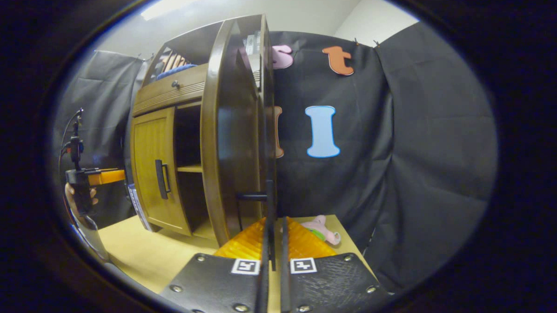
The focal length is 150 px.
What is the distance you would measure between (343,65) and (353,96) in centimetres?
26.3

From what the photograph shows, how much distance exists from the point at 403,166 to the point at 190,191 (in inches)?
39.43

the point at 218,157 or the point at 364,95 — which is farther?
the point at 364,95

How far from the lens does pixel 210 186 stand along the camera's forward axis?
0.329 ft

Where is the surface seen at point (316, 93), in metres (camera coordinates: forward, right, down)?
(0.718, 0.207, -0.387)

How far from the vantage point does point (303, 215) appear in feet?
2.49

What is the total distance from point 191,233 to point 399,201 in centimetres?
100.0

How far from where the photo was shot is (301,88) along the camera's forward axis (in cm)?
72.0

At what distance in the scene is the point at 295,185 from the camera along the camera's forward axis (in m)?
0.75

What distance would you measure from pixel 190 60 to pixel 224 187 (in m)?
1.09

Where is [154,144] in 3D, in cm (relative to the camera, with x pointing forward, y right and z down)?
(34.6, -38.8, -4.2)

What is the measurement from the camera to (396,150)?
65.2 centimetres

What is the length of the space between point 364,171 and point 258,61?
77.2 cm

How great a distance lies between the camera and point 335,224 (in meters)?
0.61

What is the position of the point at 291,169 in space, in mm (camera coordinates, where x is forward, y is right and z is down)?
(742, 66, 74)

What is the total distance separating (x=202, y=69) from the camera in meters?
0.34

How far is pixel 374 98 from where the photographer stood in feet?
2.24

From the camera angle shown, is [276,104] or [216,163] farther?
[276,104]

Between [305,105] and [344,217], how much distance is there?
749 millimetres

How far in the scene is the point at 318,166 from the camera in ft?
2.41

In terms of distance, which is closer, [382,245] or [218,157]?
[218,157]
